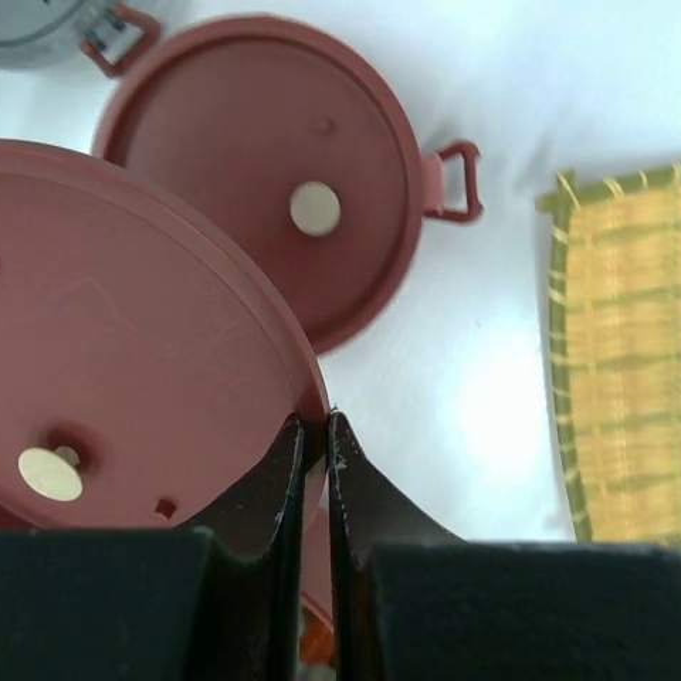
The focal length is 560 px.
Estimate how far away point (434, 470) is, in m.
0.328
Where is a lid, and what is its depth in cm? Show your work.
Position in the image: (256, 117)
Edges: (161, 46), (407, 264)
Size in pixels = sqrt((407 - 161)^2 + (264 - 46)^2) = 329 px
True size ≈ 13.4 cm
Distance = focal length * true size / size in pixels = 560 * 13.4 / 329 = 22.8 cm
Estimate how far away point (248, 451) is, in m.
0.157
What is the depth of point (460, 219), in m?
0.279
